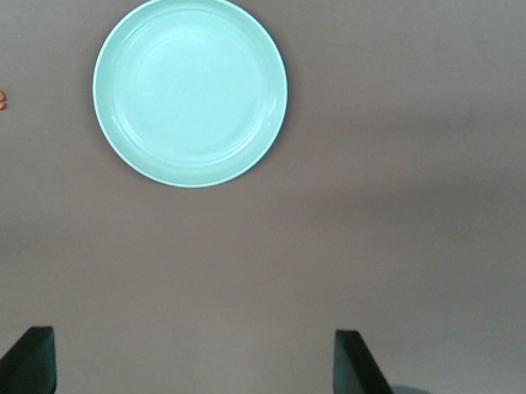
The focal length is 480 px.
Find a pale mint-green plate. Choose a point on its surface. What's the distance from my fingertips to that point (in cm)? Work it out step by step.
Where the fingertips would meet: pixel (199, 340), depth: about 16.4 cm
Pale mint-green plate: pixel (191, 82), depth: about 50.4 cm
Ahead = object depth - fingertip depth = 50.4 - 16.4 = 34.0 cm
Right of the fingertips: about -3.1 cm
Down from the fingertips: about -15.0 cm
Distance = sqrt(ahead^2 + right^2 + down^2) = sqrt(34.0^2 + (-3.1)^2 + (-15.0)^2) = 37.3 cm
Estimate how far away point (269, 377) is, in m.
0.617
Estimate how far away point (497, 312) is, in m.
0.591
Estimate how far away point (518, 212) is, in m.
0.554
